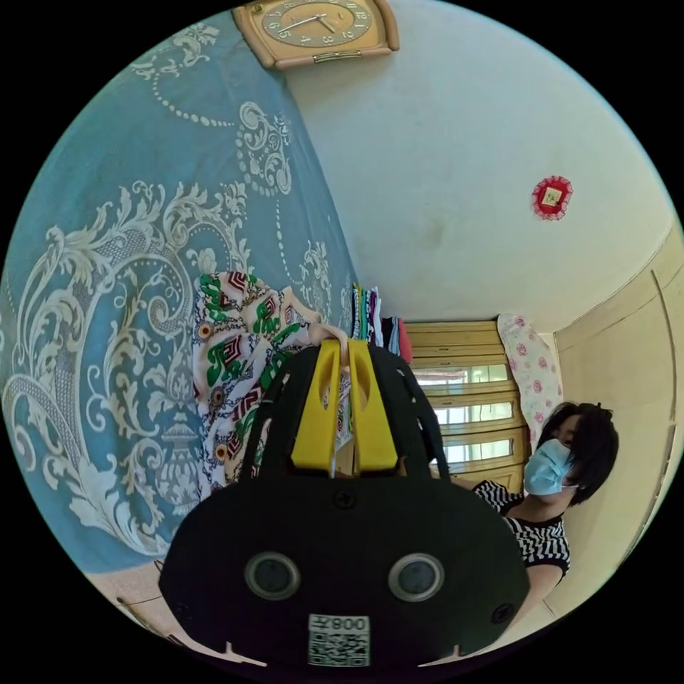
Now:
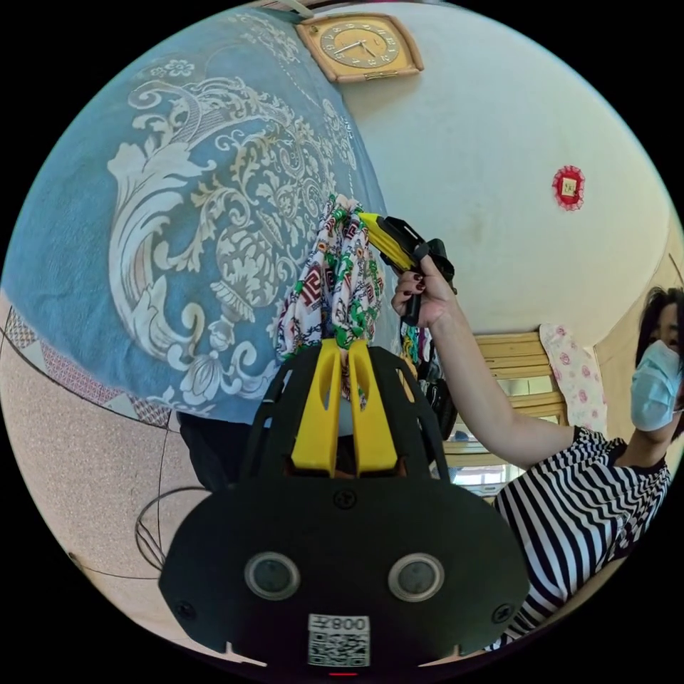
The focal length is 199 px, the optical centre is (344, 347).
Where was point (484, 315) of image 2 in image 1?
[439, 307]
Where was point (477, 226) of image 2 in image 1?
[437, 229]
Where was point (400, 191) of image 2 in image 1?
[351, 192]
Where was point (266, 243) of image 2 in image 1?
[184, 453]
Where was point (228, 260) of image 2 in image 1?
[171, 495]
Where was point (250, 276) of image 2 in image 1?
[188, 488]
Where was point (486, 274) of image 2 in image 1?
[444, 273]
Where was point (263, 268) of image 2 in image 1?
[192, 473]
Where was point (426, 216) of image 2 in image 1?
[380, 218]
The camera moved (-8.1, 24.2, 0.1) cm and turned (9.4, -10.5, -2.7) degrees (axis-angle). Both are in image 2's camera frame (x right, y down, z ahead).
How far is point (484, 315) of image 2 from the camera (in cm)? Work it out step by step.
Same point in image 1: (439, 307)
Lens distortion: too large to triangulate
Estimated depth ≈ 158.3 cm
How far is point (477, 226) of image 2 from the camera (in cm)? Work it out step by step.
Same point in image 1: (437, 229)
Lens distortion: too large to triangulate
Estimated depth ≈ 87.8 cm
